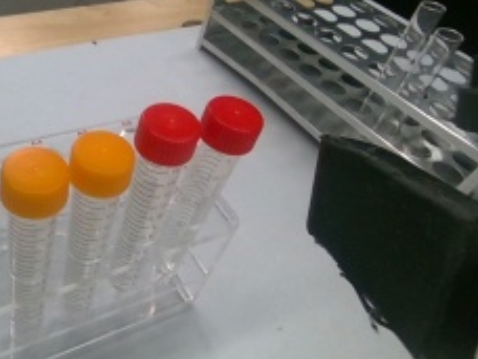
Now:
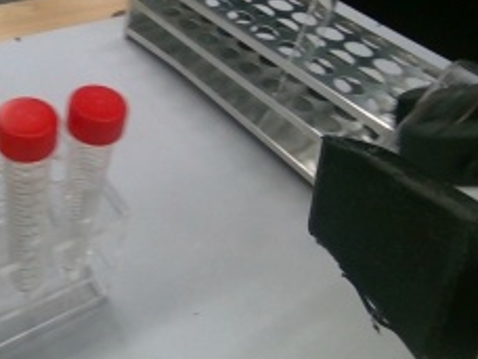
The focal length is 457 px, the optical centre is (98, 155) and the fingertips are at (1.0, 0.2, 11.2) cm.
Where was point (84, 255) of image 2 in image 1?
[181, 260]
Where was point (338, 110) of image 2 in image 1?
[429, 134]
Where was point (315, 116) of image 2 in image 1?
[403, 140]
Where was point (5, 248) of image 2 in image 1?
[114, 249]
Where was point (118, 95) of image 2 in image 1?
[252, 107]
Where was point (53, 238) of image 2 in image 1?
[162, 242]
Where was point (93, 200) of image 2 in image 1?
[205, 207]
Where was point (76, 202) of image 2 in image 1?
[189, 208]
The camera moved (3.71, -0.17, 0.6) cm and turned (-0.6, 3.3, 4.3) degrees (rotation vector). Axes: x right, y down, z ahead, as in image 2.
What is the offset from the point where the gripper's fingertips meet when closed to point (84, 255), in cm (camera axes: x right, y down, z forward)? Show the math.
In image 1: (181, 260)
Lens distortion: small
Corrected for the turn = (181, 260) rotated by (0.6, -3.3, -4.3) degrees = (161, 249)
Shift in x = 161 - 84 = 77 px
Pixels from centre = 161 - 98 = 63 px
Depth = (focal length * move right - pixels from centre * move ahead) / shift = (457 * 3.71 - 63 * 0.6) / 77 = (1695.47 - 37.8) / 77 = 1657.67 / 77 = 21.5 cm
Right of the camera = (x - centre x) * depth / focal length = (84 - 98) * 21.5 / 457 = -0.7 cm
Down from the camera = (y - centre y) * depth / focal length = (255 - 155) * 21.5 / 457 = 4.7 cm
From the fingertips = (right, down, depth) - fingertips = (-0.7, 4.7, 21.5) - (1.0, 0.2, 11.2) = (-1.7, 4.5, 10.3) cm
If I closed now, would that point be between the fingertips? no
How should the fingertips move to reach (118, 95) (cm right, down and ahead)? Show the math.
In image 1: (252, 107)
Lens distortion: small
Corrected for the turn = (252, 107) rotated by (0.6, -3.3, -4.3) degrees = (219, 93)
Shift in x = 219 - 118 = 101 px
Pixels from centre = 219 - 98 = 121 px
Depth = (focal length * move right - pixels from centre * move ahead) / shift = (457 * 3.71 - 121 * 0.6) / 101 = (1695.47 - 72.6) / 101 = 1622.87 / 101 = 16.1 cm
Right of the camera = (x - centre x) * depth / focal length = (118 - 98) * 16.1 / 457 = 0.7 cm
Down from the camera = (y - centre y) * depth / focal length = (95 - 155) * 16.1 / 457 = -2.1 cm
From the fingertips = (right, down, depth) - fingertips = (0.7, -2.1, 16.1) - (1.0, 0.2, 11.2) = (-0.3, -2.3, 4.9) cm
If I closed now, would that point be between the fingertips? no
